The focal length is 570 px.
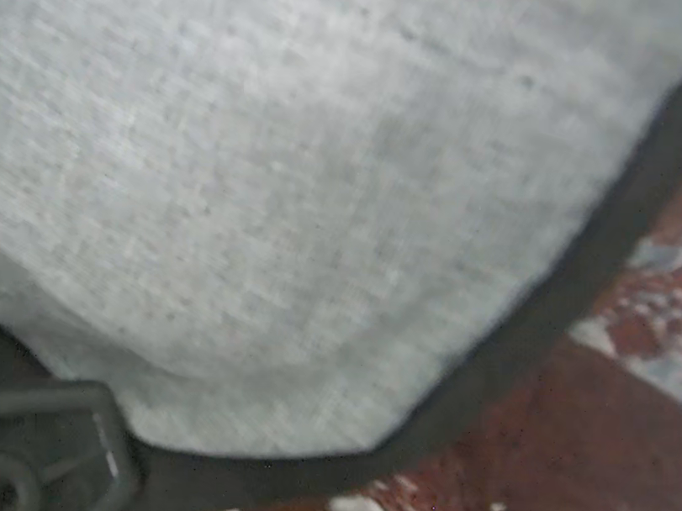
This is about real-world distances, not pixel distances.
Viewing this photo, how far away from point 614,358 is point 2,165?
90 mm

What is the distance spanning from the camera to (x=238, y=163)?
0.223 ft

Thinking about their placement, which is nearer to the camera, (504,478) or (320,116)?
(320,116)

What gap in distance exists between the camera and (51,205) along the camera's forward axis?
0.227ft

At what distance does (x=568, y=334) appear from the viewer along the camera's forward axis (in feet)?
0.31

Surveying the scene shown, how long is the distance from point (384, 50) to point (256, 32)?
14mm

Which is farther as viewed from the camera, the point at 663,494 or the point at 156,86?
the point at 663,494

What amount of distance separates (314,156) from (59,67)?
0.03 meters

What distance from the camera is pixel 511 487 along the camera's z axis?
0.10 meters

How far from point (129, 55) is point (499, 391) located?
2.70 inches

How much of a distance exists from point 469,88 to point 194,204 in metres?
0.03

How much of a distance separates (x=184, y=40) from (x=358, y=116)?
2.1 cm

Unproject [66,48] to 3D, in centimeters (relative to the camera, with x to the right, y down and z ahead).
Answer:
(-3.3, -2.4, 6.4)

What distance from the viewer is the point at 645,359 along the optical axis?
0.319 feet

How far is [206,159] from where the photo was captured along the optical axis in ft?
0.22

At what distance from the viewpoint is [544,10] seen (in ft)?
0.23

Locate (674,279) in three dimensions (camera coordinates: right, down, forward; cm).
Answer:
(4.2, 0.3, 9.5)

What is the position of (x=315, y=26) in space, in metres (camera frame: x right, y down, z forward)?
(-0.003, -0.023, 0.063)

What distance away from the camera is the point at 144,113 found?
0.07 m

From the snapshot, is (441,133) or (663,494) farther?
(663,494)

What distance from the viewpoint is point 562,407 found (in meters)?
0.10
